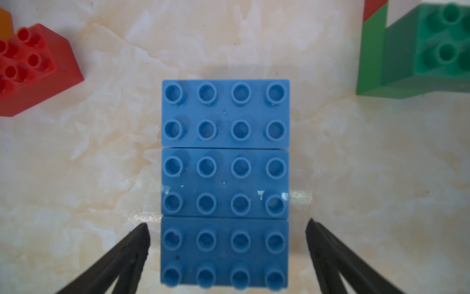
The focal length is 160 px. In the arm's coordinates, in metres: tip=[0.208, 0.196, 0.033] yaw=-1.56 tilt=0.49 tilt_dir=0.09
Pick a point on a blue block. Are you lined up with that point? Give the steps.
Blue block: pixel (221, 183)
Where the gripper would land: (231, 236)
Gap right in the image: about -0.004 m
Gap up in the image: about 0.032 m
Image right, in the arm's axes = (cos(yaw), sin(yaw)) = (cos(-1.56), sin(-1.56)) = (0.011, -1.000)
Image up, in the arm's axes = (-sin(yaw), cos(yaw)) = (1.000, 0.011)
Move = gap right * image right + gap up * image up = -0.004 * (0.011, -1.000) + 0.032 * (1.000, 0.011) = (0.032, 0.004) m
New position = tip + move = (0.208, 0.196) + (0.032, 0.004) = (0.240, 0.200) m
Length of the move = sqrt(0.032^2 + 0.004^2) = 0.032 m
Lined up (within 0.02 m)? 0.032 >= 0.02, so no
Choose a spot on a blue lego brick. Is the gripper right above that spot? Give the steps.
Blue lego brick: pixel (217, 113)
Where the gripper would land: (231, 236)
Gap right in the image: about -0.005 m
Gap up in the image: about 0.063 m
Image right, in the arm's axes = (cos(yaw), sin(yaw)) = (cos(-1.56), sin(-1.56)) = (0.011, -1.000)
Image up, in the arm's axes = (-sin(yaw), cos(yaw)) = (1.000, 0.011)
Move = gap right * image right + gap up * image up = -0.005 * (0.011, -1.000) + 0.063 * (1.000, 0.011) = (0.063, 0.006) m
New position = tip + move = (0.208, 0.196) + (0.063, 0.006) = (0.271, 0.202) m
Length of the move = sqrt(0.063^2 + 0.006^2) = 0.063 m
Lined up (within 0.02 m)? 0.063 >= 0.02, so no
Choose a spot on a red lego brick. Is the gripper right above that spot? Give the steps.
Red lego brick: pixel (40, 70)
Where the gripper would land: (231, 236)
Gap right in the image: about -0.121 m
Gap up in the image: about 0.092 m
Image right, in the arm's axes = (cos(yaw), sin(yaw)) = (cos(-1.56), sin(-1.56)) = (0.011, -1.000)
Image up, in the arm's axes = (-sin(yaw), cos(yaw)) = (1.000, 0.011)
Move = gap right * image right + gap up * image up = -0.121 * (0.011, -1.000) + 0.092 * (1.000, 0.011) = (0.091, 0.122) m
New position = tip + move = (0.208, 0.196) + (0.091, 0.122) = (0.299, 0.318) m
Length of the move = sqrt(0.091^2 + 0.122^2) = 0.152 m
Lined up (within 0.02 m)? 0.152 >= 0.02, so no
